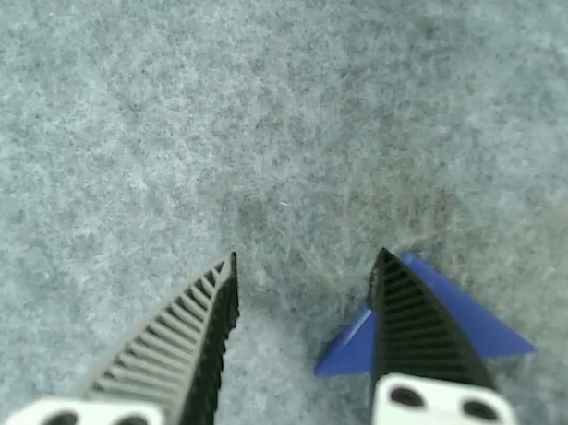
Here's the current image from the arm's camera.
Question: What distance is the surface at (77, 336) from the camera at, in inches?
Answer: 5.2 in.

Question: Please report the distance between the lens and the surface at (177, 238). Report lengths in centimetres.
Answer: 13.5 cm.

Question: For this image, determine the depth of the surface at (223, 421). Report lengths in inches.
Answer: 5.3 in.

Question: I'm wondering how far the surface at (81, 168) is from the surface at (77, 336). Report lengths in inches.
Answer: 2.1 in.

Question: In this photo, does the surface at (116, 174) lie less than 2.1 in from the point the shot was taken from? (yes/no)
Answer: No.

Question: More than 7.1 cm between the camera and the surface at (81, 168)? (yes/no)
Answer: Yes.

